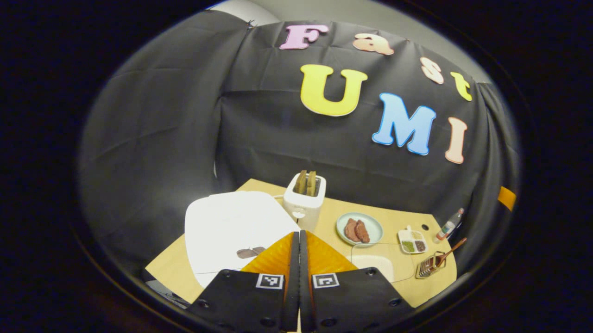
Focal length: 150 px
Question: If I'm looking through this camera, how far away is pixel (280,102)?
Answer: About 734 mm.

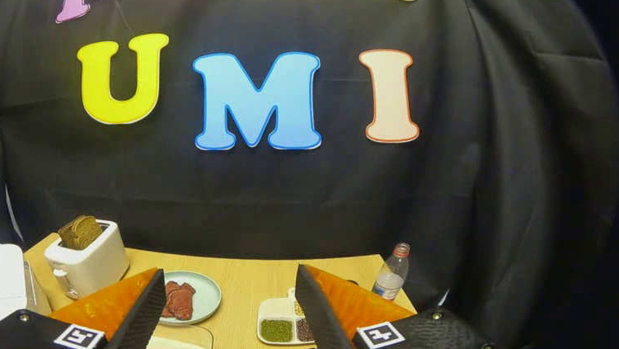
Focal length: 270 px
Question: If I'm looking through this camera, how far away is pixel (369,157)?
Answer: About 755 mm.

